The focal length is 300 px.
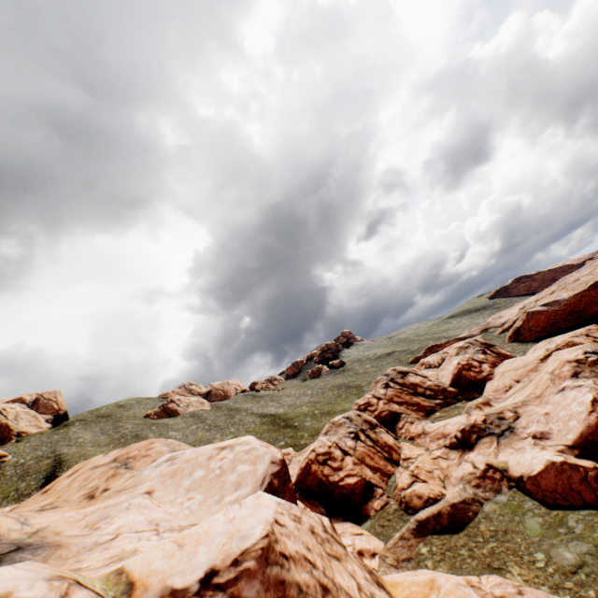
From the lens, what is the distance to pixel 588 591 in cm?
1672

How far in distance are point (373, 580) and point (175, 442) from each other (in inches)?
625

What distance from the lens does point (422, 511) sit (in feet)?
86.4

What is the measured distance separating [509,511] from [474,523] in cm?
290

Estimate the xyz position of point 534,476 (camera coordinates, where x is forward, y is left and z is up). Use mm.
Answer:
(24047, -18974, -14240)

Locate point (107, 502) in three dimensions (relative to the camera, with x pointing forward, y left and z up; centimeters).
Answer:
(1516, 969, -1031)

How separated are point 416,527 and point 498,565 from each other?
636 cm

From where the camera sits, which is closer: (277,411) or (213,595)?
(213,595)

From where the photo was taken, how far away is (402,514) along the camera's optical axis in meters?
27.8

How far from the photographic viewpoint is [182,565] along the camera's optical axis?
26.9 feet

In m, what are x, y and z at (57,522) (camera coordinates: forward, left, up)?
(13.55, 10.95, -10.14)

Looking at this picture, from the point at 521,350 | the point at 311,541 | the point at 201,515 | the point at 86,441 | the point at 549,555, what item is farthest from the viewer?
the point at 86,441

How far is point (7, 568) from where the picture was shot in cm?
657

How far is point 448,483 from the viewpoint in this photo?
29.1 metres

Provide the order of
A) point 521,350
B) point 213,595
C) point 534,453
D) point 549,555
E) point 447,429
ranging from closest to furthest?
point 213,595, point 549,555, point 534,453, point 447,429, point 521,350

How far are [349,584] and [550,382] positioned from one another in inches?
1323

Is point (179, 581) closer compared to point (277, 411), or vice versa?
point (179, 581)

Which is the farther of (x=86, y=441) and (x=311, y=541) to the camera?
(x=86, y=441)

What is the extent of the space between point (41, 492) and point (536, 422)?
41993 millimetres

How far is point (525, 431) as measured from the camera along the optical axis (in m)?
29.7

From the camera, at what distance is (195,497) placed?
14602 millimetres

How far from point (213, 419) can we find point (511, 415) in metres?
63.9

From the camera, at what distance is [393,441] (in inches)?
1513
